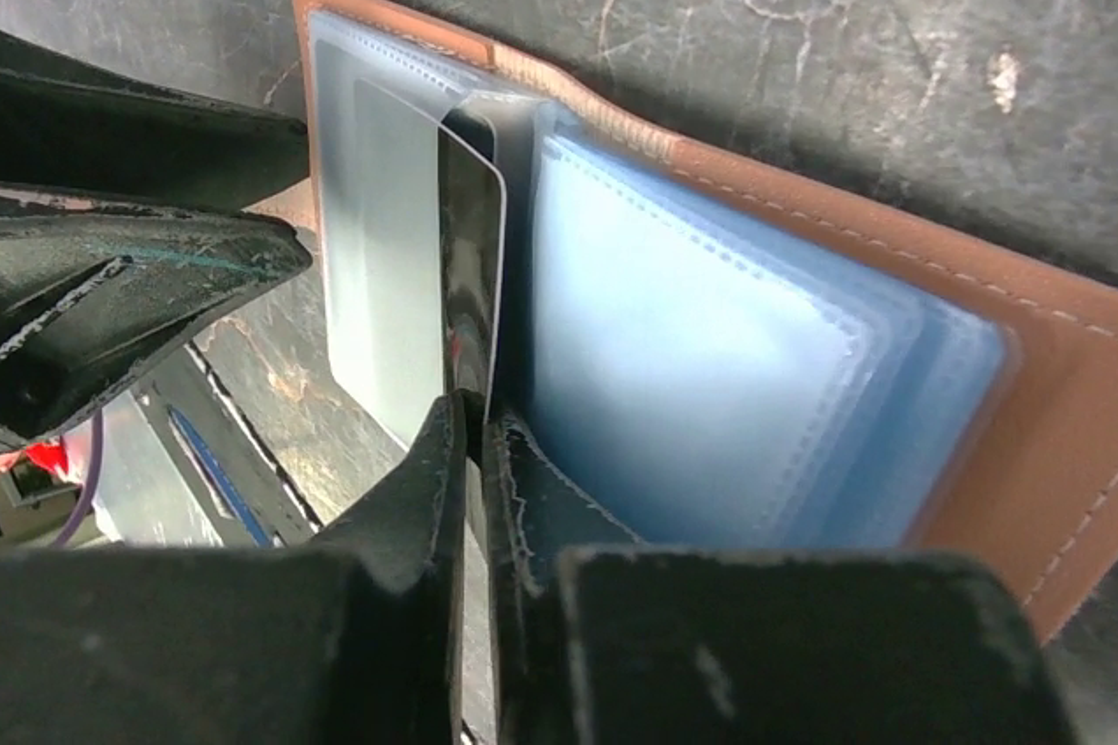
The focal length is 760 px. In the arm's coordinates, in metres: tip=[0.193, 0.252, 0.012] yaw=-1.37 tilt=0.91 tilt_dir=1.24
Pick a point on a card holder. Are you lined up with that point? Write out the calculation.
Card holder: at (1113, 410)
Where the gripper would land if lowered vertically: (515, 393)
Offset right in the picture ≈ 0.089 m
Offset up in the picture ≈ 0.042 m (measured parallel to the ground, though from here the point appears below the landing spot)
Picture right, in the arm's axes = (cos(yaw), sin(yaw)) = (cos(-1.37), sin(-1.37)) = (0.199, -0.980)
Picture up, in the arm's axes = (-sin(yaw), cos(yaw)) = (0.980, 0.199)
Move = offset right × picture right + offset up × picture up = 0.089 × (0.199, -0.980) + 0.042 × (0.980, 0.199) = (0.059, -0.079) m
Target = tip + move = (0.193, 0.252) + (0.059, -0.079) = (0.252, 0.173) m
Length of the move = √(0.059² + (-0.079)²) = 0.099 m
Lined up (within 0.02 m)? 0.099 ≥ 0.02, so no
